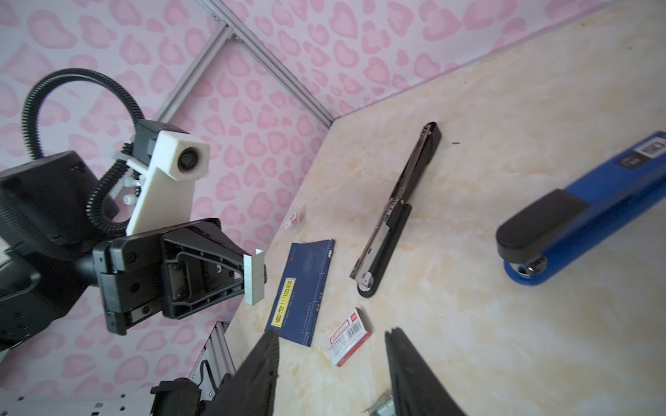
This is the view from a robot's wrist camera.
Moving straight along its axis, the tool tip reaches the level of the staples located at (254, 276) after 7cm.
With respect to the gripper tips, the lateral displacement of the staples located at (254, 276) is 5cm left.
